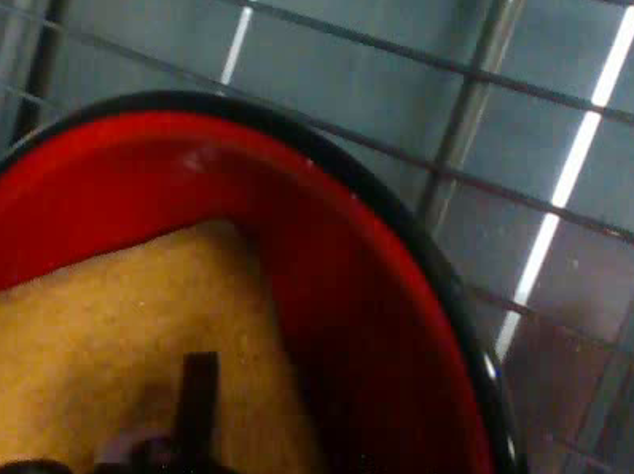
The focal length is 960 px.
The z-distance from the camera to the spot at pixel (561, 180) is 11.5 inches.
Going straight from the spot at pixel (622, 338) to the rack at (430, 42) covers 4.3 inches.
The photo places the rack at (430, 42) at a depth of 12.2 inches.
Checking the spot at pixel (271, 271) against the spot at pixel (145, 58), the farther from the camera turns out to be the spot at pixel (145, 58).
